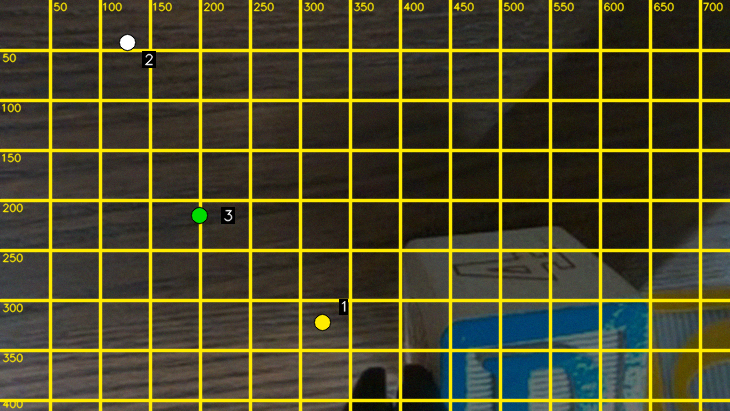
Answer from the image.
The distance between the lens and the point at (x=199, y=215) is 0.104 m.
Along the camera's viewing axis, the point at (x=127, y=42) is 0.095 m out.
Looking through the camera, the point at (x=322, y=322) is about 0.114 m away.
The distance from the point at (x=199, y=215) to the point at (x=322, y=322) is 0.028 m.
